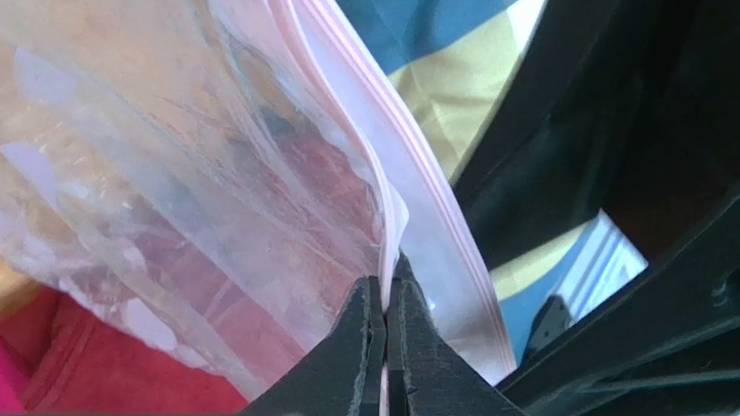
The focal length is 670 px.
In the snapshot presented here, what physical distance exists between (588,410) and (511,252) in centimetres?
4.9

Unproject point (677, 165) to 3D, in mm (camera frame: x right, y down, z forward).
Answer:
(74, -10, 158)

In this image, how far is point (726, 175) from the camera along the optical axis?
145 millimetres

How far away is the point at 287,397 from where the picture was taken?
83mm

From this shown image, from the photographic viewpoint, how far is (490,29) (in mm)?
428

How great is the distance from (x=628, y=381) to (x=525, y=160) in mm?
54

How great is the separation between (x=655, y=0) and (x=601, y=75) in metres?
0.019

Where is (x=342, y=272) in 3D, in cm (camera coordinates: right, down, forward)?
(-0.7, 1.6, 16.4)

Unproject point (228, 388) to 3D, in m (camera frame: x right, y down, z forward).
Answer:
(-0.079, 0.101, 0.373)

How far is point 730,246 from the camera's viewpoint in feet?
0.385

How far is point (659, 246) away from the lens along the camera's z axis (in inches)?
6.93

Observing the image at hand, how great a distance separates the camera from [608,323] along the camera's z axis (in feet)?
0.431

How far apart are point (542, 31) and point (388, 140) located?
4.5 centimetres

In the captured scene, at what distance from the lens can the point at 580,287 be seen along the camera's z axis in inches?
28.75

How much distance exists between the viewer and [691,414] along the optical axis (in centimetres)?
16.2

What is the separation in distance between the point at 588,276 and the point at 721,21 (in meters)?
0.652

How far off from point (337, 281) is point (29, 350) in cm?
21.9

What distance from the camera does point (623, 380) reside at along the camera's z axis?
141 millimetres
